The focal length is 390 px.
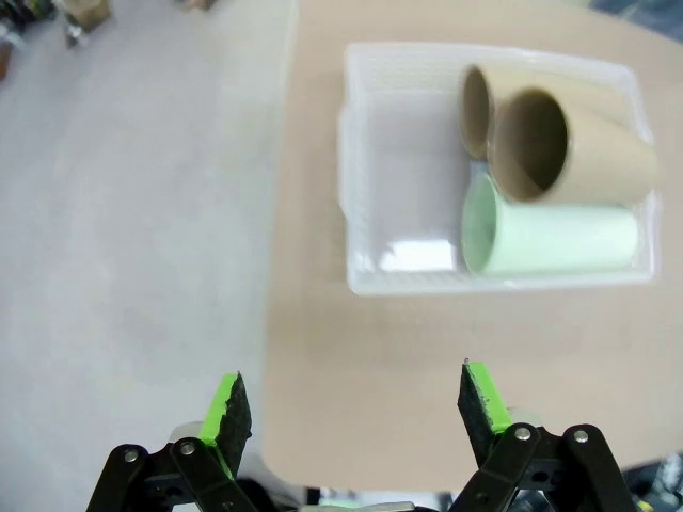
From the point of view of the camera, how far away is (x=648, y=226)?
1.126ft

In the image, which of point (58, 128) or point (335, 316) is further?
point (58, 128)

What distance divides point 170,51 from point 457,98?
136.6cm

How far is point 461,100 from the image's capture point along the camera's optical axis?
1.129 feet

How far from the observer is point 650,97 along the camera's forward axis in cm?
33.6

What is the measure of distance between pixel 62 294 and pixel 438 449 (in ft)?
5.108

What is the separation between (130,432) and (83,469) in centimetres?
42.8

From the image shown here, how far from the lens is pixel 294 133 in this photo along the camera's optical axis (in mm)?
374

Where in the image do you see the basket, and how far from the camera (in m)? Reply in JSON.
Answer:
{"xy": [363, 172], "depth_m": 0.369}

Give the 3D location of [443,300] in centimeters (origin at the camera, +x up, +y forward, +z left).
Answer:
(-3.8, 36.6, -9.9)

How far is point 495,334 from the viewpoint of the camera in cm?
36.2

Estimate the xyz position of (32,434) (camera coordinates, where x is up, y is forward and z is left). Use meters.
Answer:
(-0.849, 1.316, 1.511)

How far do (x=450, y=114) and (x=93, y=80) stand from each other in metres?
1.629

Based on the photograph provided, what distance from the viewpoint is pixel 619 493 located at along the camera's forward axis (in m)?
0.068

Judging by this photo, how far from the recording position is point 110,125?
128.0 cm

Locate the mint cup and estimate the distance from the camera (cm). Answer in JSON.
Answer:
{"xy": [555, 238], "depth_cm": 27.4}

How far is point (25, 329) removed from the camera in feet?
4.322
